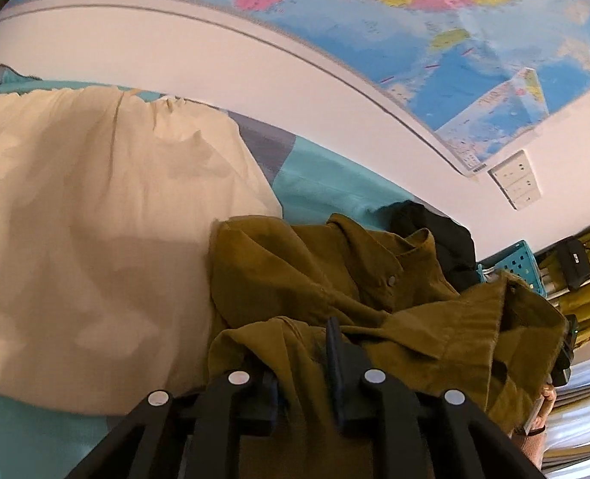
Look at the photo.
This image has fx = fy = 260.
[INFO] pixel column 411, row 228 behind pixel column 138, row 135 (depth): 24.2 centimetres.
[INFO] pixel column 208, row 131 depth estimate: 20.5 centimetres.
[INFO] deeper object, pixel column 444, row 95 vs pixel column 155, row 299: Pixel column 444, row 95.
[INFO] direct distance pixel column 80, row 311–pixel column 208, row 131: 17.1 centimetres.
